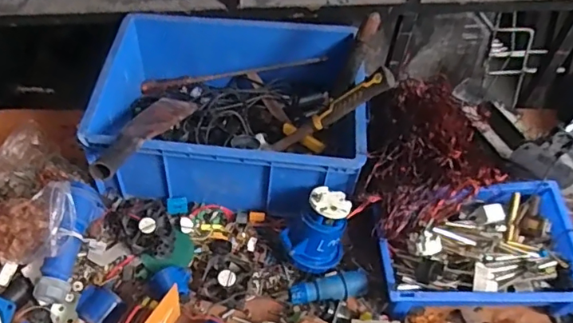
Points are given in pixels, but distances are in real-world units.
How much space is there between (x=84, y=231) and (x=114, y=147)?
0.184 m

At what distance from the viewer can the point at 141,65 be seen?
1.151 m

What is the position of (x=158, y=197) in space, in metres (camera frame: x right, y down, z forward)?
(-0.248, 0.069, 0.969)

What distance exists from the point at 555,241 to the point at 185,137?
668 millimetres

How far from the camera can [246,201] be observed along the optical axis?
3.173 ft

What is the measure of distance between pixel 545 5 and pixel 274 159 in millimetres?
701

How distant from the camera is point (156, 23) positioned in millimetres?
1104

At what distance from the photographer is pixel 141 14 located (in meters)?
1.081

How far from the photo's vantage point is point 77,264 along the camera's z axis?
0.885 meters

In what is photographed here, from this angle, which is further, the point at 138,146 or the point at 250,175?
the point at 250,175

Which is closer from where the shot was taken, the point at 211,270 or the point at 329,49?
the point at 211,270

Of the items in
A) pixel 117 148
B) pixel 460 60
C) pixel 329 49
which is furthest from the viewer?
pixel 460 60

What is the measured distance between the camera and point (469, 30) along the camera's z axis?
5.207 ft

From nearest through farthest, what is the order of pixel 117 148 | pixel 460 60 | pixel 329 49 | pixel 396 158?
pixel 117 148
pixel 396 158
pixel 329 49
pixel 460 60

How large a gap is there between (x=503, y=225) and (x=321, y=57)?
472mm

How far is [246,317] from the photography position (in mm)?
870

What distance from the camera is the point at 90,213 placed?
89.6 cm

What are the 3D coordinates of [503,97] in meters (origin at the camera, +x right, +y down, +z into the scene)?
(0.641, -0.187, 1.711)

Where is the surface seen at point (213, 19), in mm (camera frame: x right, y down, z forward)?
(-162, -297, 1117)

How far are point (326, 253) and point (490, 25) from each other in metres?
0.947

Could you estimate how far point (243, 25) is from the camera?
112.3 cm

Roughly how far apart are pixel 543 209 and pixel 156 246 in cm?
66.5

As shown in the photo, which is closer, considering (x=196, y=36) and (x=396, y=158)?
(x=396, y=158)
